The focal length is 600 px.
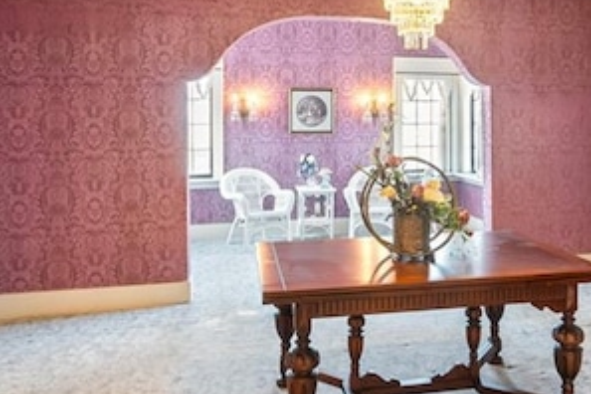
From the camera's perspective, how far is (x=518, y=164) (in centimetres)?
511

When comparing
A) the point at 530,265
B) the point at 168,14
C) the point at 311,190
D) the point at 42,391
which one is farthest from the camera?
the point at 311,190

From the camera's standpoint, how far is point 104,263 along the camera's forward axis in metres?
4.74

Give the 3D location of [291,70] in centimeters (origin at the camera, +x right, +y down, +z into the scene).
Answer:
(-3, -164, 763)

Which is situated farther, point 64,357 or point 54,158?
point 54,158

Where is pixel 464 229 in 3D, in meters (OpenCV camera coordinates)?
(0.82, 0.15, 2.84)

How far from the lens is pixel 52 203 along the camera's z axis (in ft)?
15.2

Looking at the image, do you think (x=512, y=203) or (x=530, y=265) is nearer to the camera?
(x=530, y=265)

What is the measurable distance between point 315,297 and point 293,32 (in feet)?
18.8

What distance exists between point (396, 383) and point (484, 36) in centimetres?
323

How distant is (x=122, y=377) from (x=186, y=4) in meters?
2.62

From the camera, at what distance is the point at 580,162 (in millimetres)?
5165

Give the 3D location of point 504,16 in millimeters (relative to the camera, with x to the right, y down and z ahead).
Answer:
(1833, -1573, 4916)

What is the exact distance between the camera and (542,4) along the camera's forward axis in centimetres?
494

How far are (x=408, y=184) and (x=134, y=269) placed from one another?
2.70 metres

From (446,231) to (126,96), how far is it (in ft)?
8.91

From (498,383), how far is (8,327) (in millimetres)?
3228

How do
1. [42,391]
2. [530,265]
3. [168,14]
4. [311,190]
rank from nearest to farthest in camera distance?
[530,265], [42,391], [168,14], [311,190]

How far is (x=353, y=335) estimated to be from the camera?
2855 millimetres

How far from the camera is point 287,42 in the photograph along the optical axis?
7554 millimetres

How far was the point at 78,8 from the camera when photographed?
4.47 m

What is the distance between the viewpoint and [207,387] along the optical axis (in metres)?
3.37
